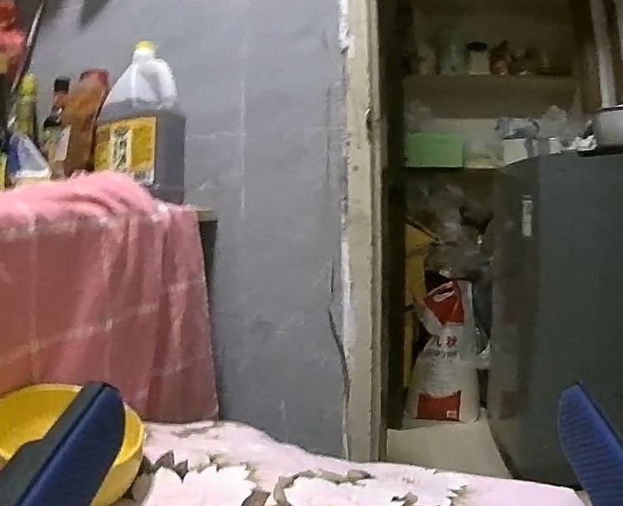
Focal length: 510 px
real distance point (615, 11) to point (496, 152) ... 0.78 meters
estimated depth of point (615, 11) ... 1.51 meters
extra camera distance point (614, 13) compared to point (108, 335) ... 1.01 meters
